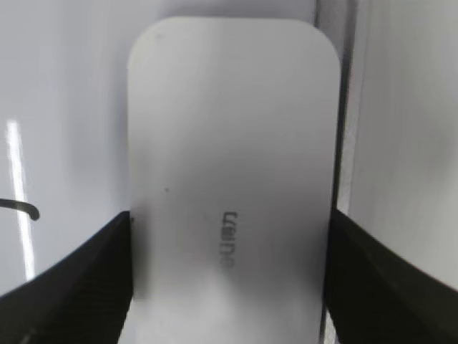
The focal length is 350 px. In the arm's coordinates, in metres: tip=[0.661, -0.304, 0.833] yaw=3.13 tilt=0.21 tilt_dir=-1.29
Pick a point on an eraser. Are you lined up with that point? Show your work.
Eraser: pixel (230, 216)
Going straight down, the gripper lands at: (227, 232)
Error right in the image ≈ 0.002 m
Error up in the image ≈ 0.010 m
Image right, in the arm's axes = (cos(yaw), sin(yaw)) = (cos(3.13), sin(3.13)) = (-1.000, 0.012)
Image up, in the arm's axes = (-sin(yaw), cos(yaw)) = (-0.012, -1.000)
Move = error right × image right + error up × image up = 0.002 × (-1.000, 0.012) + 0.010 × (-0.012, -1.000) = (-0.002, -0.010) m
New position = tip + move = (0.661, -0.304) + (-0.002, -0.010) = (0.659, -0.314) m
Length of the move = √((-0.002)² + (-0.010)²) = 0.010 m
Lined up (within 0.02 m)? 0.010 < 0.02, so yes
